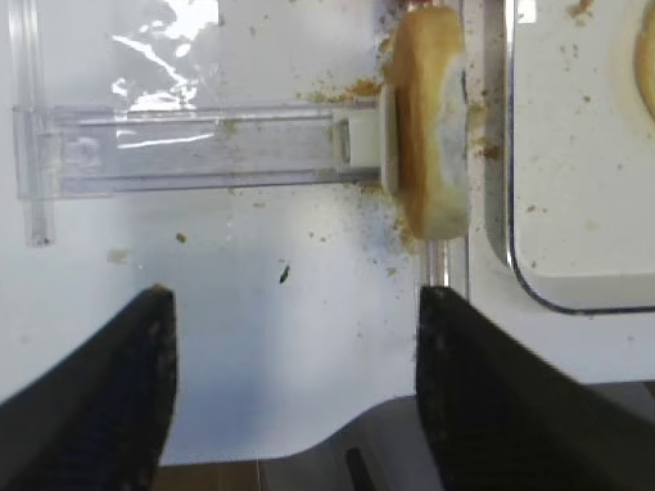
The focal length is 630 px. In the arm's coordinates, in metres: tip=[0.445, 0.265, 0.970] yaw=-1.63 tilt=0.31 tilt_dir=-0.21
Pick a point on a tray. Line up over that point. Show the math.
Tray: pixel (600, 282)
Spot straight below the gripper: (275, 226)
Gap right in the image ≈ 0.142 m
Gap up in the image ≈ -0.026 m
Image right, in the arm's axes = (cos(yaw), sin(yaw)) = (cos(-1.63), sin(-1.63)) = (-0.059, -0.998)
Image up, in the arm's axes = (-sin(yaw), cos(yaw)) = (0.998, -0.059)
Move = gap right * image right + gap up * image up = 0.142 * (-0.059, -0.998) + (-0.026) * (0.998, -0.059) = (-0.034, -0.140) m
Target = tip + move = (0.445, 0.265) + (-0.034, -0.140) = (0.411, 0.125) m
Length of the move = sqrt((-0.034)^2 + (-0.140)^2) = 0.144 m
Lined up already (within 0.02 m)? 0.144 >= 0.02, so no
